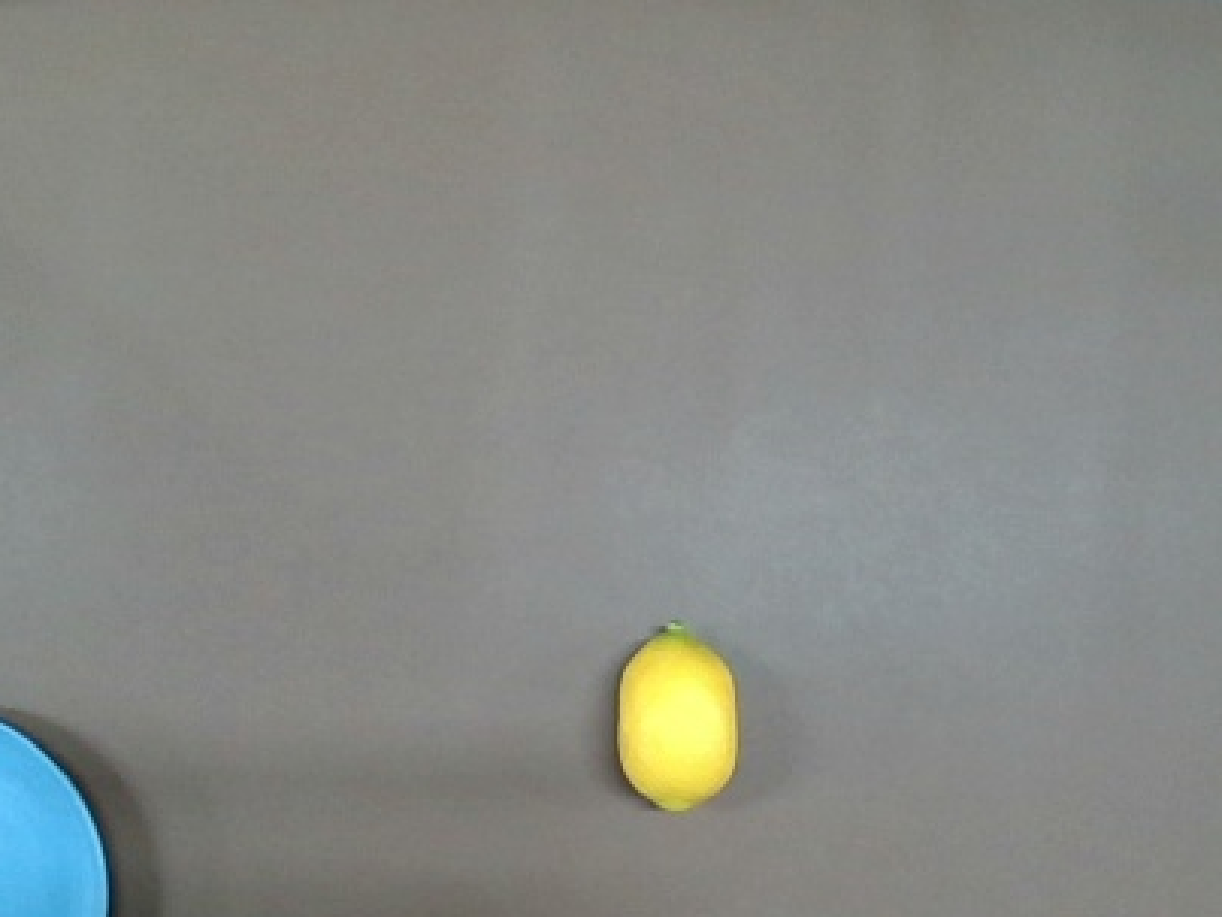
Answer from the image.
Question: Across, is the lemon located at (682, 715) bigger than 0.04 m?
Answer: yes

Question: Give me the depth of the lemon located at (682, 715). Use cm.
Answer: 55.9 cm from the camera.

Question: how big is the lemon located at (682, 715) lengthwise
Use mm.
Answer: 93 mm.

